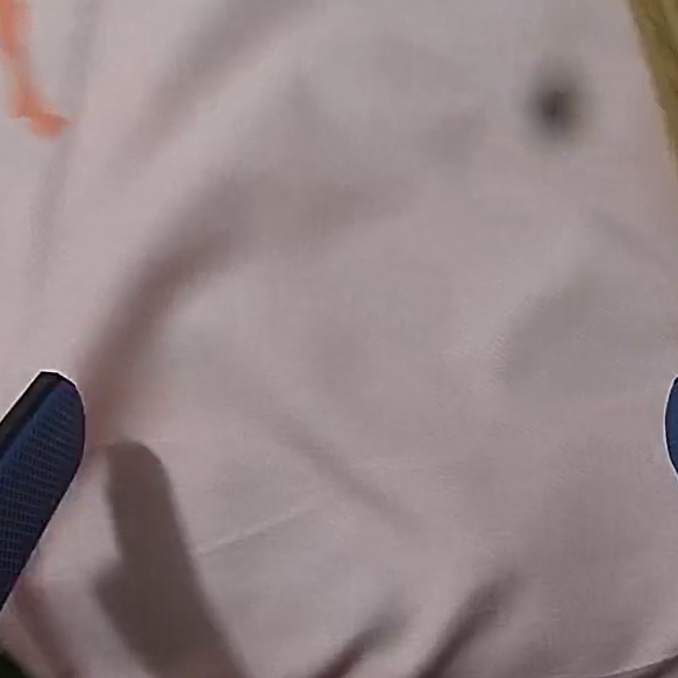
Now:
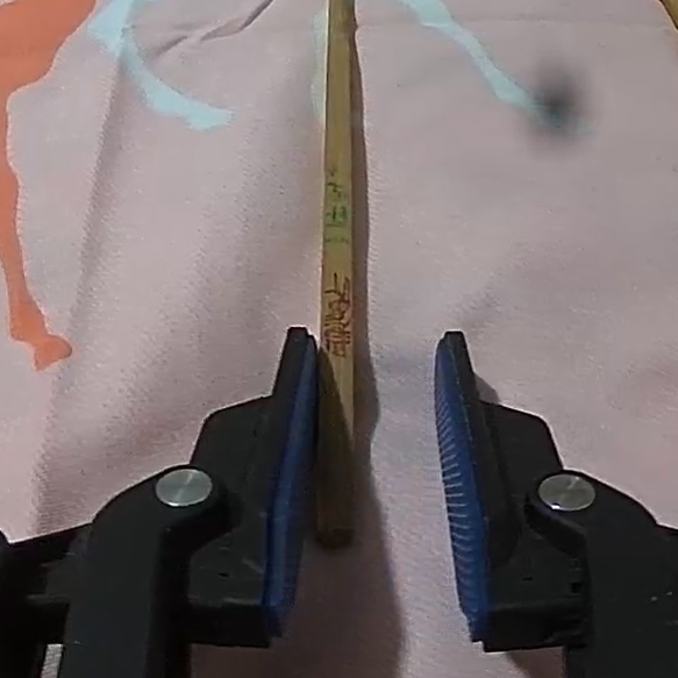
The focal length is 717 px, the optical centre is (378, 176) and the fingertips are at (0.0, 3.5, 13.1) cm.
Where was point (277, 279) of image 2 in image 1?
[233, 64]
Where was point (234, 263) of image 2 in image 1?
[196, 53]
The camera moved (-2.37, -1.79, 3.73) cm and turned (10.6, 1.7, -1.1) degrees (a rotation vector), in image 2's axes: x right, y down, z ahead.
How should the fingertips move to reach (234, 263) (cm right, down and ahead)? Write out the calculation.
In image 1: (196, 53)
Lens distortion: too large to triangulate
Depth ≈ 14.1 cm
Right of the camera = (x − centre x) × depth / focal length = (234 − 378) × 14.1 / 717 = -2.8 cm
Down from the camera = (y − centre y) × depth / focal length = (263 − 176) × 14.1 / 717 = 1.7 cm
From the fingertips = (right, down, depth) − fingertips = (-2.8, 1.7, 14.1) − (0.0, 3.5, 13.1) = (-2.8, -1.8, 1.0) cm
Between the fingers? no
